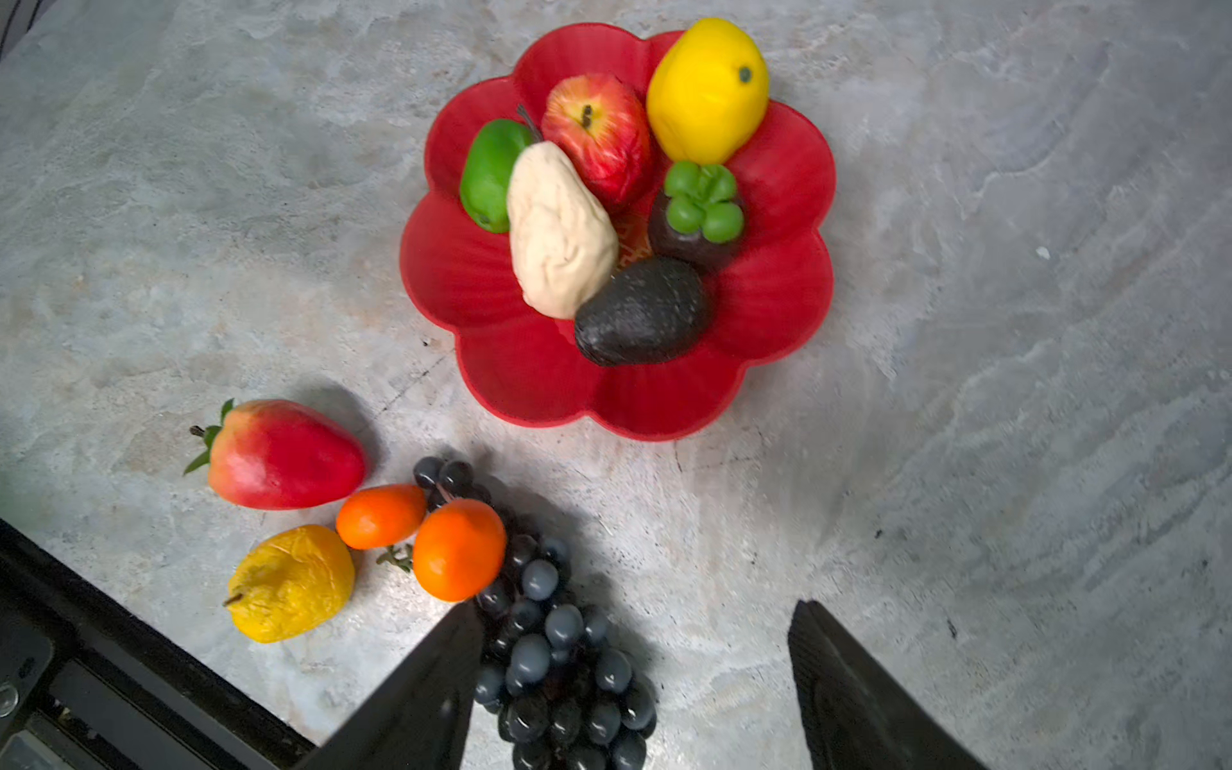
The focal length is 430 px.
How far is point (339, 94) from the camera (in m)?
0.338
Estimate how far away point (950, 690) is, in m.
0.239
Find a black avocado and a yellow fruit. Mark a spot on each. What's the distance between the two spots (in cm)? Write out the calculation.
Black avocado: pixel (643, 319), depth ≈ 23.1 cm
Yellow fruit: pixel (292, 581), depth ≈ 22.2 cm
Offset in the image plane ≈ 22.1 cm
Depth offset = 23.1 - 22.2 = 0.9 cm
Straight-line distance = sqrt(offset in the image plane^2 + depth offset^2) = sqrt(22.1^2 + 0.9^2) = 22.1 cm
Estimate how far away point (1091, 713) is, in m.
0.234
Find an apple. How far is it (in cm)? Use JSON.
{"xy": [597, 124], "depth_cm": 24.5}
